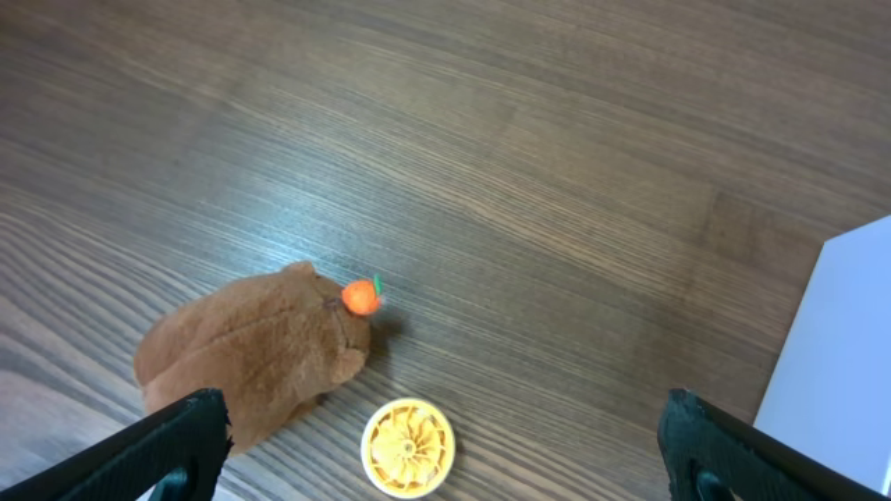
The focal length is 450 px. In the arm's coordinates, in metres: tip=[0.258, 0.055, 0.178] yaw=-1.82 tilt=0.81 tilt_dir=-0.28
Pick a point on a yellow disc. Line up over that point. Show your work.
Yellow disc: at (407, 437)
Going straight down, the gripper lands at: (433, 415)
Error right in the picture ≈ -0.015 m
Error up in the picture ≈ -0.012 m
Picture right, in the arm's axes = (cos(yaw), sin(yaw)) = (cos(-1.82), sin(-1.82)) = (-0.247, -0.969)
Picture up, in the arm's axes = (-sin(yaw), cos(yaw)) = (0.969, -0.247)
Move = error right × picture right + error up × picture up = -0.015 × (-0.247, -0.969) + (-0.012) × (0.969, -0.247) = (-0.008, 0.017) m
Goal = tip + move = (0.258, 0.055) + (-0.008, 0.017) = (0.250, 0.072) m
Length of the move = √((-0.008)² + 0.017²) = 0.019 m
Lined up to begin with (within 0.02 m)? 0.019 < 0.02, so yes
